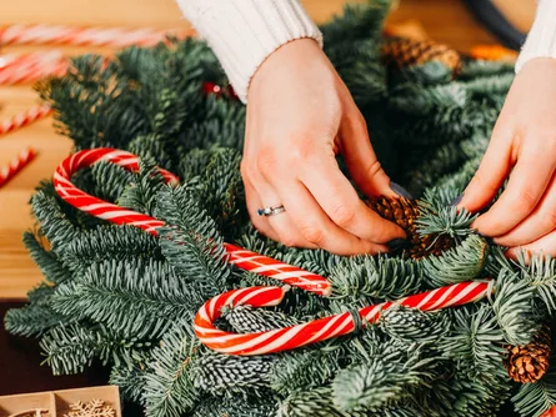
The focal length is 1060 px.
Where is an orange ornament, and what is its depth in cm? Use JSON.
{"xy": [492, 53], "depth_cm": 66.6}
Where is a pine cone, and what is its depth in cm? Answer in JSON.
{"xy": [409, 225], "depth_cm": 45.1}
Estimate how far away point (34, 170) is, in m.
0.570
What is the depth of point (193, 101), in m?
0.531
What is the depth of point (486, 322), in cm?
42.5
